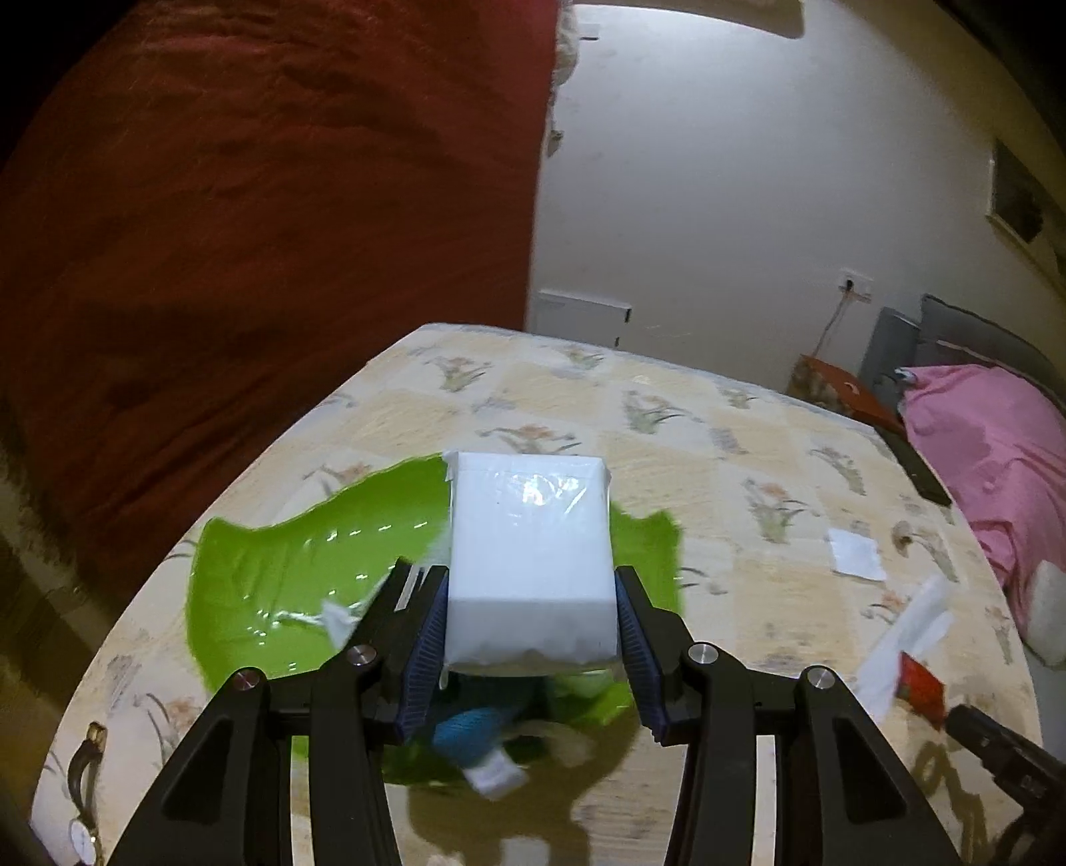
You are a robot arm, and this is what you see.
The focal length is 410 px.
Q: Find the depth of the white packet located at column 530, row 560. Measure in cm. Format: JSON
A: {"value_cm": 11}
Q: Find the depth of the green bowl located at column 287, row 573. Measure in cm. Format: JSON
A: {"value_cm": 19}
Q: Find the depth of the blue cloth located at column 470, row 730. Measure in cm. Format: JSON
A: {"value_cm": 10}
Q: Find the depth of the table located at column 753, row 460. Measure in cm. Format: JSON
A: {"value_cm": 34}
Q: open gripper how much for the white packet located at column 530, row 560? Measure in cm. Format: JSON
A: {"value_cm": 5}
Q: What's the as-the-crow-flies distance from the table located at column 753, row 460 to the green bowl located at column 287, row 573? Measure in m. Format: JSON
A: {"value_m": 0.37}
